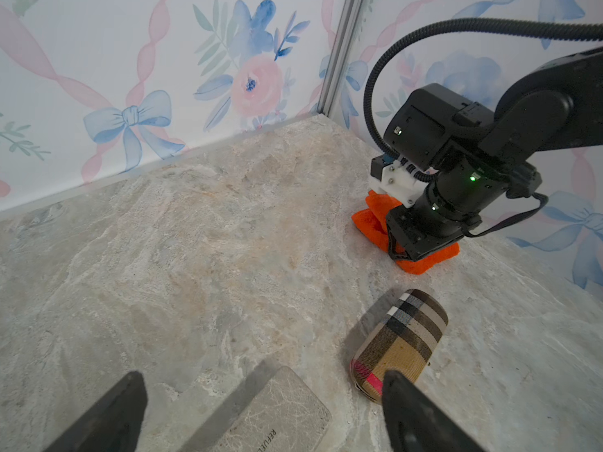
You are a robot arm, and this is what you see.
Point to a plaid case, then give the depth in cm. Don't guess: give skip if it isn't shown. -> <400, 341>, 33.6 centimeters
